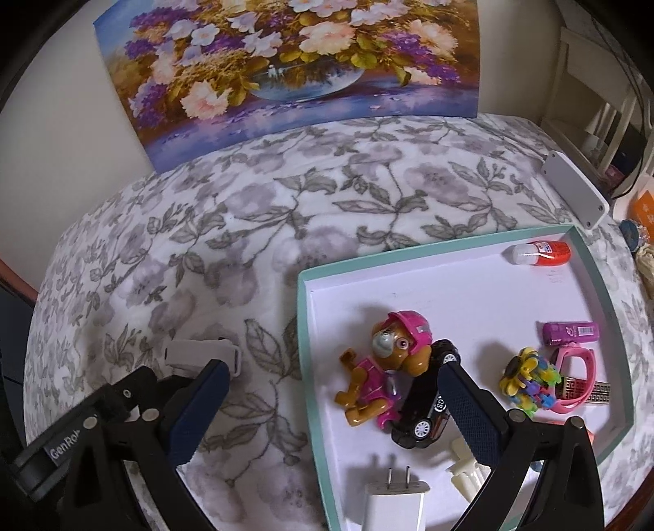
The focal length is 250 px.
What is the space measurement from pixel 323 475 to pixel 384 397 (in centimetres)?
6.4

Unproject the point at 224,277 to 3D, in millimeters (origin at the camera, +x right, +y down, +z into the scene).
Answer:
(-103, -10, 227)

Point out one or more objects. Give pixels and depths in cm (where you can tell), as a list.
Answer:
- flat white box (576, 187)
- flower painting (286, 65)
- pink helmet (413, 324): 14.3 cm
- mint-rimmed white tray (304, 326): 16.7 cm

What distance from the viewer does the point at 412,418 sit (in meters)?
0.129

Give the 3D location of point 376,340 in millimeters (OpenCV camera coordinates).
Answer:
(28, 32, 151)

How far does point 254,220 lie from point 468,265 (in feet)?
0.699

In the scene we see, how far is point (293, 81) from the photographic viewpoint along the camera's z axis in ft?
0.891

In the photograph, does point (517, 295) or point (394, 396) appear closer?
point (394, 396)

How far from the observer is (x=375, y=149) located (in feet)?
0.911

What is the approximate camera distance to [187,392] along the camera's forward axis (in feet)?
0.252

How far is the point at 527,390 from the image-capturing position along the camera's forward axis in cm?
11.7

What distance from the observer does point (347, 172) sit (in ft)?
0.868

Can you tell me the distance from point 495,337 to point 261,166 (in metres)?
0.326

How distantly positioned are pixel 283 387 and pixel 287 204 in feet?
0.589

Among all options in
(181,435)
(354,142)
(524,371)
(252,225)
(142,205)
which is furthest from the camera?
(142,205)

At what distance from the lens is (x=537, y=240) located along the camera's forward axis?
0.602 feet

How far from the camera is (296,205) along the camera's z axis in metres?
0.251

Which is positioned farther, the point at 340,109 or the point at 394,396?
the point at 340,109
